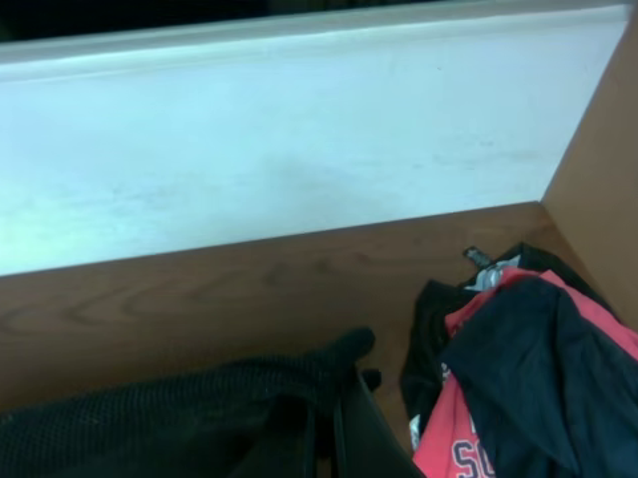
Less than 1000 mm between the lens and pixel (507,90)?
yes
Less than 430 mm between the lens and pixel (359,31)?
no
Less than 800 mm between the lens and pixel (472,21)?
yes
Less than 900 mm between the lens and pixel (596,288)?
yes
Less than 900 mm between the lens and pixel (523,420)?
yes
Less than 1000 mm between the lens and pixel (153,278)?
yes
